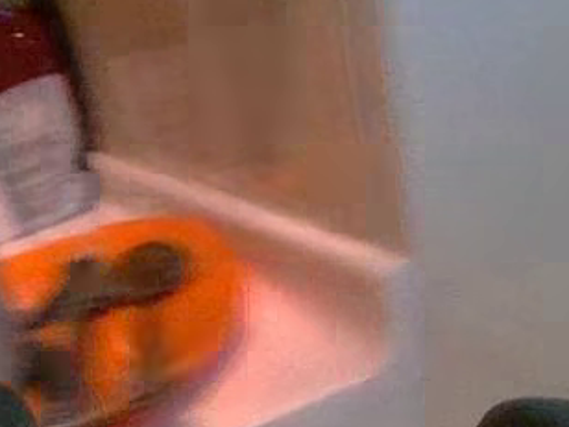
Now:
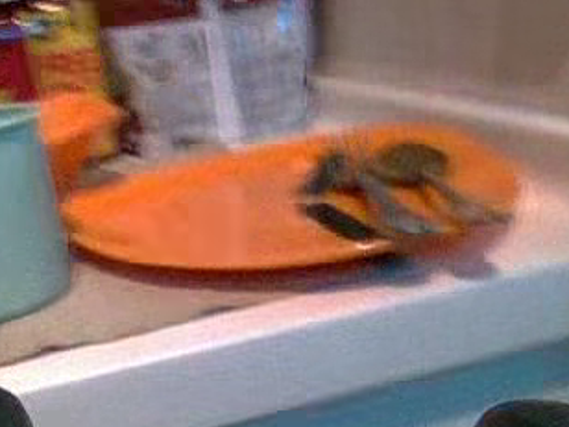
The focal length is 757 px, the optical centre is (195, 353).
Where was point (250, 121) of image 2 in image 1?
[22, 217]
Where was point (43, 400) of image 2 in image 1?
out of view
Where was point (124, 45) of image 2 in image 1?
out of view
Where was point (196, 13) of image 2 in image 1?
out of view
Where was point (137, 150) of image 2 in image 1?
out of view
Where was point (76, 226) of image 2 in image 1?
out of view
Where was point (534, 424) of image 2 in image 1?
on the gripper
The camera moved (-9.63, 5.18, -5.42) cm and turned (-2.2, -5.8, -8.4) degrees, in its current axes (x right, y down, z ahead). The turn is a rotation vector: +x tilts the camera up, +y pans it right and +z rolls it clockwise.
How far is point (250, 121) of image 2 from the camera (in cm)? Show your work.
Same point in image 1: (22, 217)
Lens distortion: small
Corrected for the turn = (22, 217) rotated by (2.2, 5.8, 8.4) degrees = (123, 171)
Disparity in x = 123 - 250 = -127 px
Pixels from centre = 123 - 195 = -72 px
Depth = (focal length * move right - pixels from centre * move ahead) / disparity = (757 * (-9.63) - (-72) * (-5.42)) / (-127) = (-7289.91 - 390.24) / (-127) = -7680.15 / (-127) = 60.5 cm
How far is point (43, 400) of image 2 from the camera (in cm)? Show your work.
Same point in image 1: out of view, so can't triangulate
Depth by eye: about 26.5 cm
